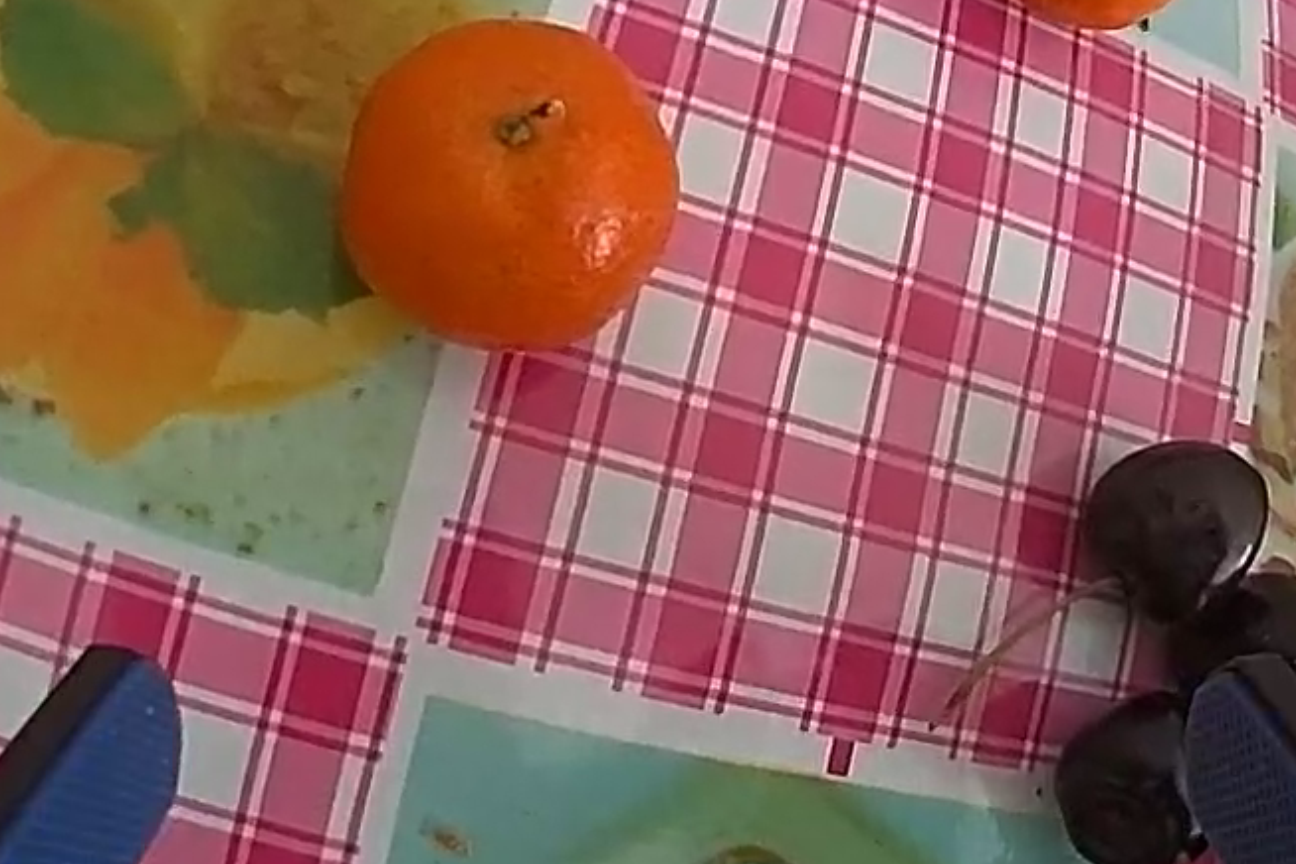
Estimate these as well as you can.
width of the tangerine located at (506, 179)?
39 mm
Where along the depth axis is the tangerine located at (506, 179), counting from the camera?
130 mm
